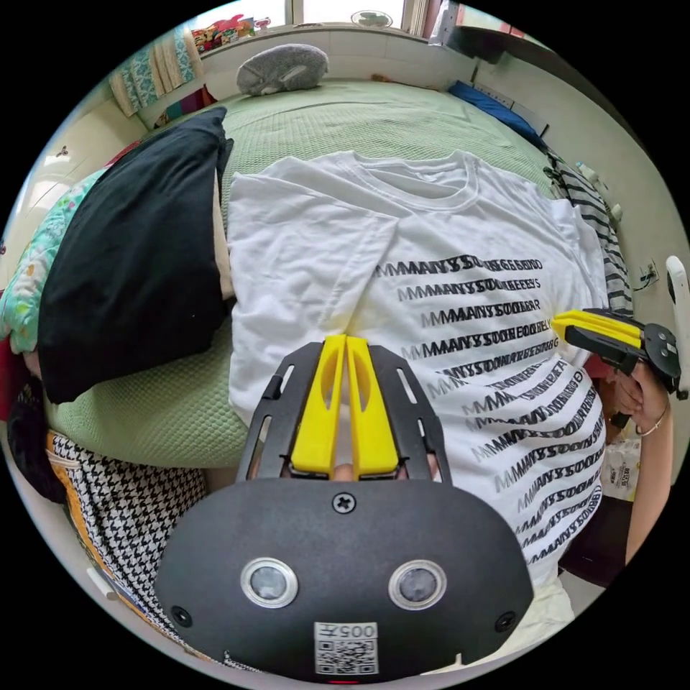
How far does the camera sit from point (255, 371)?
15.4 centimeters.
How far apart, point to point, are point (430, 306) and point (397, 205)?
12.7 centimeters.
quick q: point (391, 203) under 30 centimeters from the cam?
Yes.
